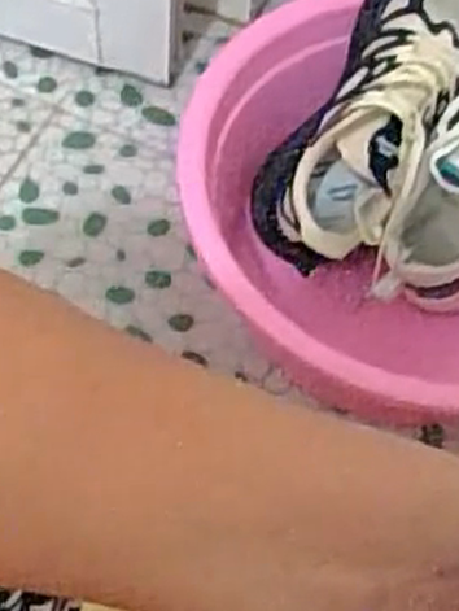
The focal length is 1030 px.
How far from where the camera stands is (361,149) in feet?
2.77

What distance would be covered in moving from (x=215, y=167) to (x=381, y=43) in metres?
0.17

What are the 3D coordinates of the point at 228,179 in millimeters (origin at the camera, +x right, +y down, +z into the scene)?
(-1, -112, 919)

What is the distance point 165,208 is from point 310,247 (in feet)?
0.52

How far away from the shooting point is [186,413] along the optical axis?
0.26m

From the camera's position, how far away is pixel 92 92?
1036mm

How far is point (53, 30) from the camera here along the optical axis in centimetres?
101.2

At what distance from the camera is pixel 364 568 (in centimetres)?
26.3

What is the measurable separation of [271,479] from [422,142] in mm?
596

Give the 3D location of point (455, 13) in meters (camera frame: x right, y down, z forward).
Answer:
(0.184, -0.238, 0.851)

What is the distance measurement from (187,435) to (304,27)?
67.8 centimetres

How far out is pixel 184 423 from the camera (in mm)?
262

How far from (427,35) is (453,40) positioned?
0.102 feet

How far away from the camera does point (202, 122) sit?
34.66 inches

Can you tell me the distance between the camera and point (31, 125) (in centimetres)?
100.7

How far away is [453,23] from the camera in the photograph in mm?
851

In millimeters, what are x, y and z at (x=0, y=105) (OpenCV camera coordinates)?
(-226, -197, 1012)
